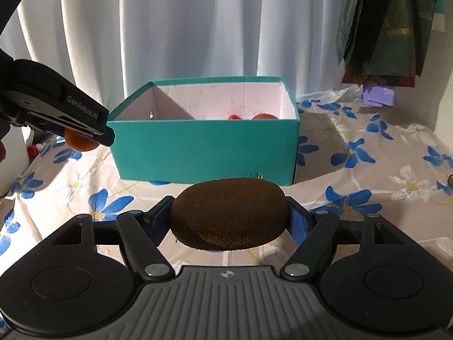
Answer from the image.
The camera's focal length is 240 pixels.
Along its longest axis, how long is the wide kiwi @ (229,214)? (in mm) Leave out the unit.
61
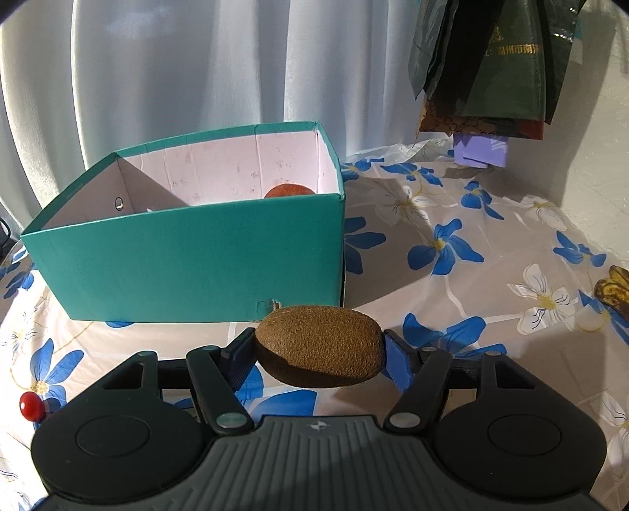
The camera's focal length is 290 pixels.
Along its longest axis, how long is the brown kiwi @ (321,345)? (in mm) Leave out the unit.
56
